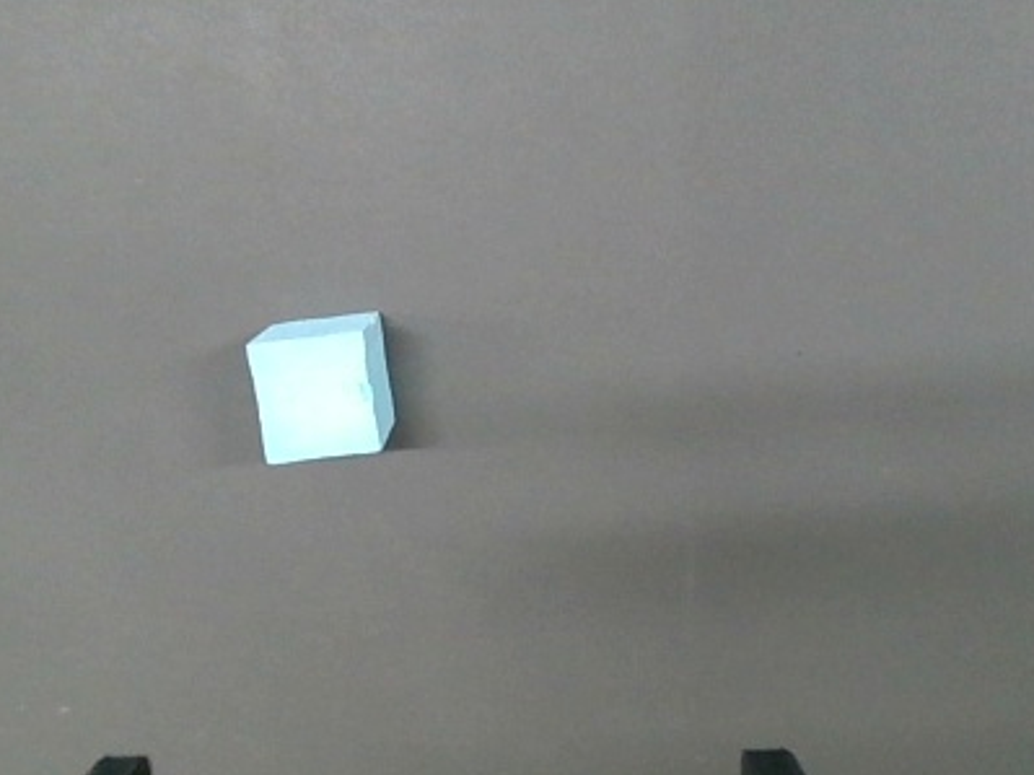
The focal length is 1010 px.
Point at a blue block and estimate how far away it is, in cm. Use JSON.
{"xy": [320, 390], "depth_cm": 49.0}
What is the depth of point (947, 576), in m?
0.577
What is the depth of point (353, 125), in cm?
51.5
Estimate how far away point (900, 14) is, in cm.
50.0
